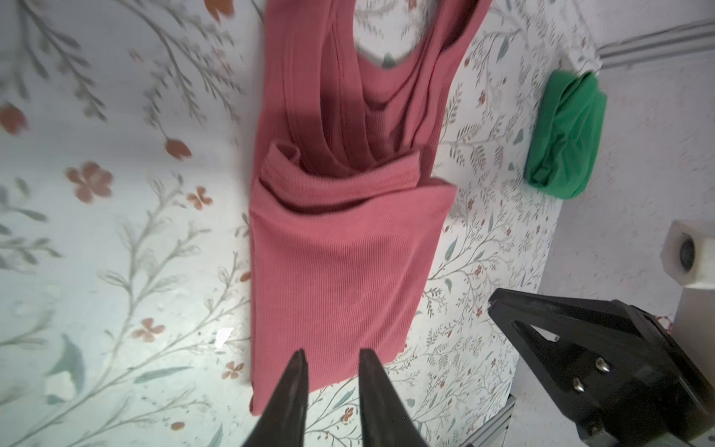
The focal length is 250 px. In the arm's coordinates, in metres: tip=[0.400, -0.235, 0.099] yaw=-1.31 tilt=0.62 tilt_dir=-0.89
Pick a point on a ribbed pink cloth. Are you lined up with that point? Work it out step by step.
Ribbed pink cloth: at (351, 207)
Going straight down, the gripper lands at: (271, 288)
Error right in the picture ≈ 0.045 m
Error up in the picture ≈ 0.045 m
Picture right, in the arm's axes = (cos(yaw), sin(yaw)) = (cos(-1.31), sin(-1.31)) = (0.258, -0.966)
Picture up, in the arm's axes = (-sin(yaw), cos(yaw)) = (0.966, 0.258)
Move = error right * picture right + error up * picture up = 0.045 * (0.258, -0.966) + 0.045 * (0.966, 0.258) = (0.055, -0.032) m
Goal = tip + move = (0.400, -0.235) + (0.055, -0.032) = (0.455, -0.267) m
Length of the move = sqrt(0.055^2 + (-0.032)^2) = 0.064 m
Lined up (within 0.02 m)? 0.064 >= 0.02, so no
